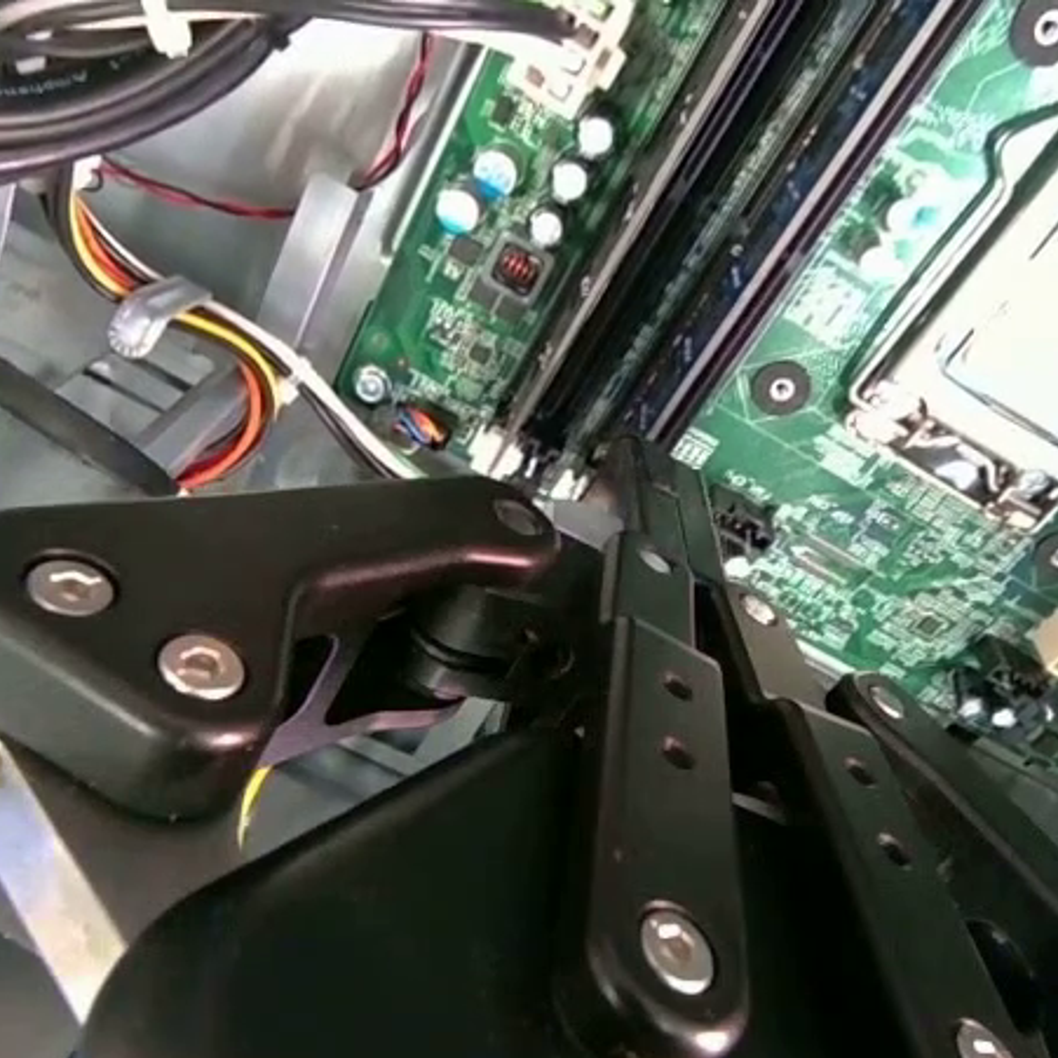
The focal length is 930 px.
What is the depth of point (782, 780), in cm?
9.8
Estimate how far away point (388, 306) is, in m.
0.19
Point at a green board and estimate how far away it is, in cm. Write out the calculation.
Location: (451, 350)
Edges: (445, 150), (601, 231)
Size in pixels = sqrt((601 - 445)**2 + (231 - 150)**2) = 176 px
True size ~ 3.3 cm
Distance = focal length * true size / size in pixels = 930 * 3.3 / 176 = 17.4 cm
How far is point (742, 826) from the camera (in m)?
0.09
